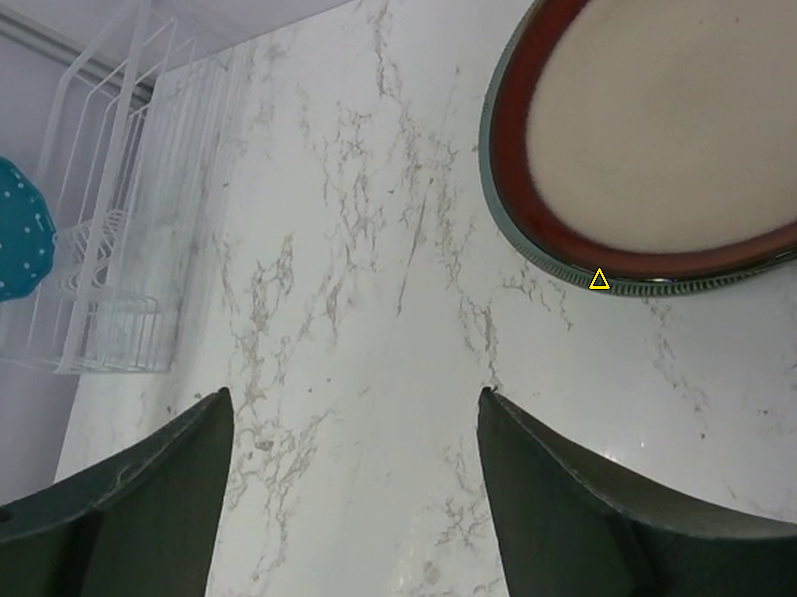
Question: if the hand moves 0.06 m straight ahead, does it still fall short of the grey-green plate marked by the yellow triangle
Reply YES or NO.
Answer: YES.

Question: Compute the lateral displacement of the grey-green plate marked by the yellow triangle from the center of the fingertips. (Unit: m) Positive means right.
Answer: +0.111

